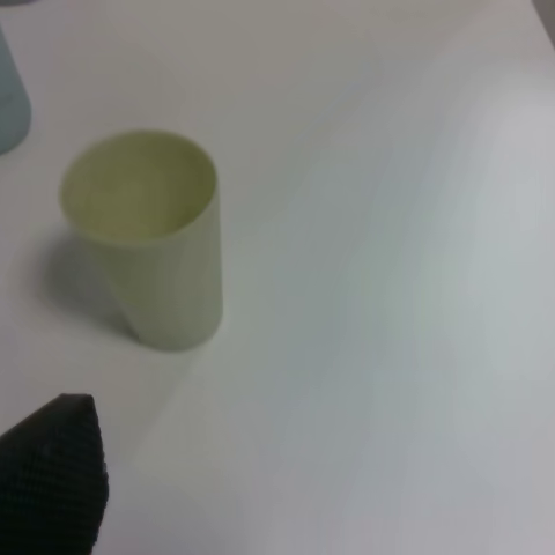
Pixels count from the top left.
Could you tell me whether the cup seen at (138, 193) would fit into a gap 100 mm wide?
yes

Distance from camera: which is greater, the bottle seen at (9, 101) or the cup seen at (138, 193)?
the bottle

